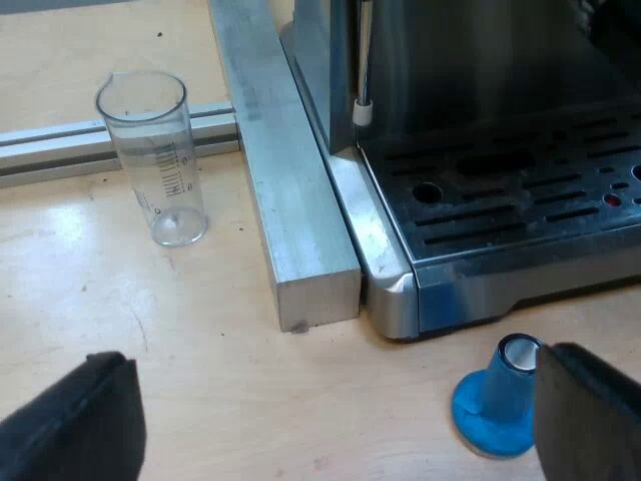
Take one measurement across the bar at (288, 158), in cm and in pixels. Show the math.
True size: about 5.0 cm
Edges: (248, 167), (319, 152)
Size in the image = sqrt((319 - 248)^2 + (167 - 152)^2) = 73 px
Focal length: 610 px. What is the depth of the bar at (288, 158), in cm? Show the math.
Depth = focal length * true size / size in the image = 610 * 5.0 / 73 = 41.8 cm
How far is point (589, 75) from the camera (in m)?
0.423
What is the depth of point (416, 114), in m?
0.411
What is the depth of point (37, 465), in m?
0.081
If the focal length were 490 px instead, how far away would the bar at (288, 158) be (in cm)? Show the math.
Depth = focal length * true size / size in the image = 490 * 5.0 / 73 = 33.6 cm
